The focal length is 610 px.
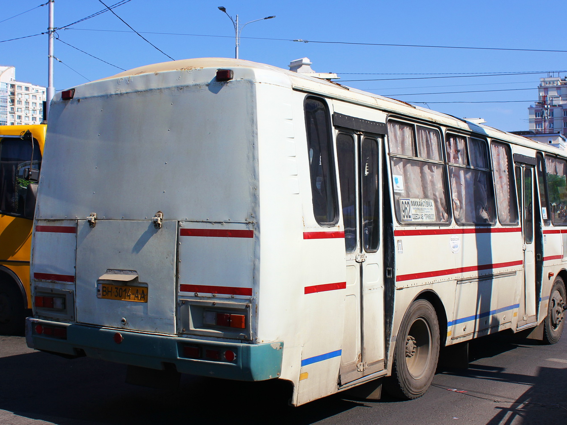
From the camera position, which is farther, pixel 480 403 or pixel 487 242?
pixel 487 242

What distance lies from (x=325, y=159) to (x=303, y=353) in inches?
62.5

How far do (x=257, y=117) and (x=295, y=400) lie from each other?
2135mm

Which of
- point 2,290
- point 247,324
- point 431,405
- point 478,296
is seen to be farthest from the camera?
point 2,290

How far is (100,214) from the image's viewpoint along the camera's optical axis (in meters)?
5.13

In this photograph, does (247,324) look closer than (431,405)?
Yes

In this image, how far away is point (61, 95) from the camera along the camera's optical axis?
18.3ft

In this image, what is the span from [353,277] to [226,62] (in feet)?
6.89

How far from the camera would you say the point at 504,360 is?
331 inches

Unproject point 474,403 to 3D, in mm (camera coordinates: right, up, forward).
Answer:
(1966, -1972, 6241)

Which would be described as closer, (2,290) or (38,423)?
(38,423)

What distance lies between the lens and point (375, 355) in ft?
18.2

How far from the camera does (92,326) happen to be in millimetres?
5050

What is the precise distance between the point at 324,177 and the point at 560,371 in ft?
15.9

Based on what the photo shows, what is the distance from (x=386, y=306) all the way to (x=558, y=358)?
428 centimetres

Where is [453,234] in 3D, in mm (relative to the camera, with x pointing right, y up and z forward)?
(1922, -253, 6866)

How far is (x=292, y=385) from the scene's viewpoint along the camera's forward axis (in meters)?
4.52

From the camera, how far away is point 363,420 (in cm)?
554

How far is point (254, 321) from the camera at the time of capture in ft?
14.1

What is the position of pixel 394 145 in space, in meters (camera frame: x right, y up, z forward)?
(1.13, 0.68, 6.13)

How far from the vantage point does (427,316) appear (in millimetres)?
6381

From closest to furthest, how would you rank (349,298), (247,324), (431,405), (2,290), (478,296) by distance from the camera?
(247,324)
(349,298)
(431,405)
(478,296)
(2,290)

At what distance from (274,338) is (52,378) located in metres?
3.76
